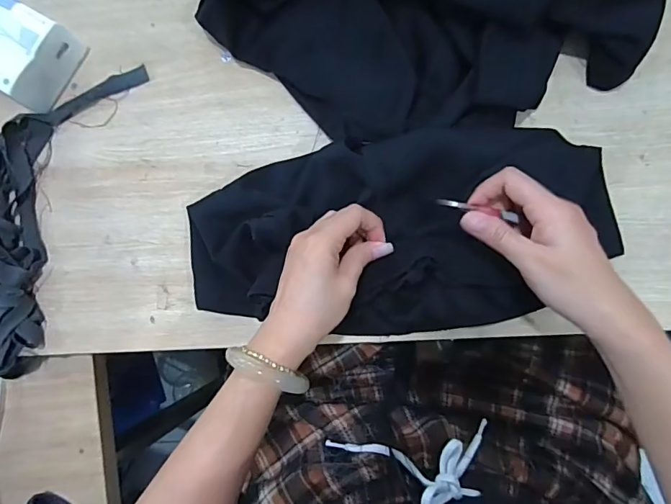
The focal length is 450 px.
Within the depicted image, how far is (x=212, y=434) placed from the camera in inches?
12.75

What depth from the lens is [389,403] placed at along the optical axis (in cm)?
42.9

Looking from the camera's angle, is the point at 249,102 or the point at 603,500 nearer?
the point at 603,500

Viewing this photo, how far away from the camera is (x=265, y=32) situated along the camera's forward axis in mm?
436

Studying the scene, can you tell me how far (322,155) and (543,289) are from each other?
0.219 m

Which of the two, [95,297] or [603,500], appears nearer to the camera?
[603,500]

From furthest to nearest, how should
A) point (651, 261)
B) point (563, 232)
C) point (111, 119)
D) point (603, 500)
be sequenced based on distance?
point (111, 119) → point (651, 261) → point (603, 500) → point (563, 232)

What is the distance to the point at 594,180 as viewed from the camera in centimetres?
41.9

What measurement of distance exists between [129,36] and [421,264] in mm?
389

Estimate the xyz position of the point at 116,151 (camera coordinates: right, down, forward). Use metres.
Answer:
(-0.227, -0.104, 0.462)

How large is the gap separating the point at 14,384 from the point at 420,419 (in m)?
0.435

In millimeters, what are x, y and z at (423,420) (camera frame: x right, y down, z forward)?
(81, 154, 409)

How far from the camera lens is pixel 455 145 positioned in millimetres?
417

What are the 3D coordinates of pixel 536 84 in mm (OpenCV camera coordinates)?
(190, -158, 423)

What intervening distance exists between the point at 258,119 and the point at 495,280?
0.923 feet

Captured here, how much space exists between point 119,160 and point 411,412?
38.6 centimetres

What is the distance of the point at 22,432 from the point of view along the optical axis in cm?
48.9

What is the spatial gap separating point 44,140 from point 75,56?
0.093m

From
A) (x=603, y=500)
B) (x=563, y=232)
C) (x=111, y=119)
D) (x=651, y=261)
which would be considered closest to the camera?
(x=563, y=232)

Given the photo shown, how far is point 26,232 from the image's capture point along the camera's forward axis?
1.504ft

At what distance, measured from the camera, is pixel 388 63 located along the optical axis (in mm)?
423

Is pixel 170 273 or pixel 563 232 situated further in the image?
pixel 170 273

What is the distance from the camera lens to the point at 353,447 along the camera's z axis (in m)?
0.423
